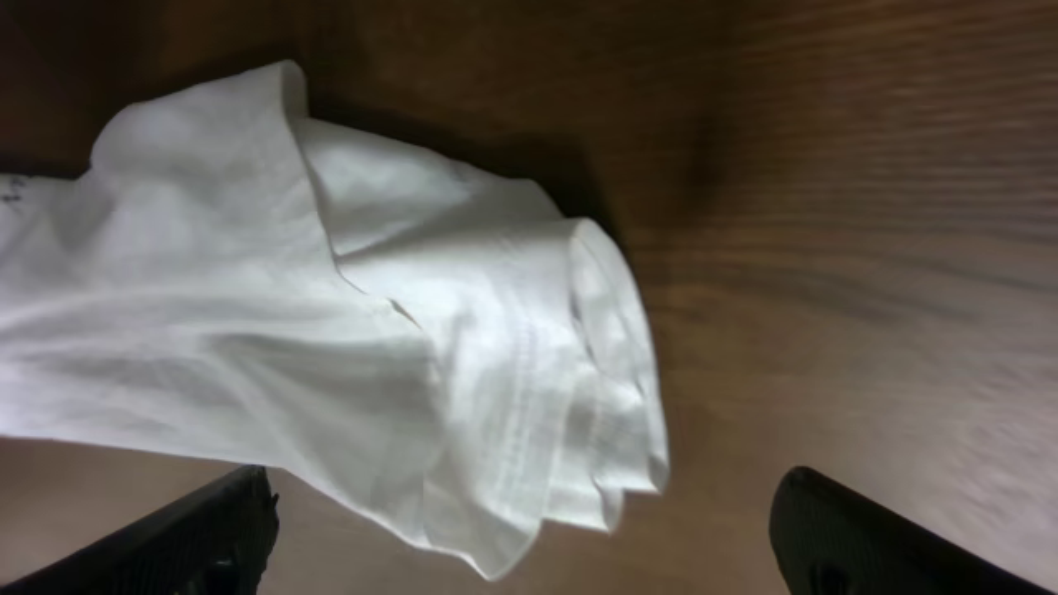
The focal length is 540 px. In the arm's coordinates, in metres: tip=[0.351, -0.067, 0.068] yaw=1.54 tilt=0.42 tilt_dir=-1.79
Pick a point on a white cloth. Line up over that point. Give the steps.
White cloth: pixel (318, 304)
Where the gripper would land: (623, 339)
Error right in the picture ≈ -0.106 m
Error up in the picture ≈ -0.003 m
Picture right, in the arm's axes = (cos(yaw), sin(yaw)) = (cos(1.54), sin(1.54)) = (0.031, 1.000)
Picture up, in the arm's axes = (-sin(yaw), cos(yaw)) = (-1.000, 0.031)
Move = error right × picture right + error up × picture up = -0.106 × (0.031, 1.000) + (-0.003) × (-1.000, 0.031) = (0.000, -0.106) m
Goal = tip + move = (0.351, -0.067) + (0.000, -0.106) = (0.351, -0.173) m
Distance to move = √(0.000² + (-0.106)²) = 0.106 m
Lined up before moving (within 0.02 m)? 0.106 ≥ 0.02, so no
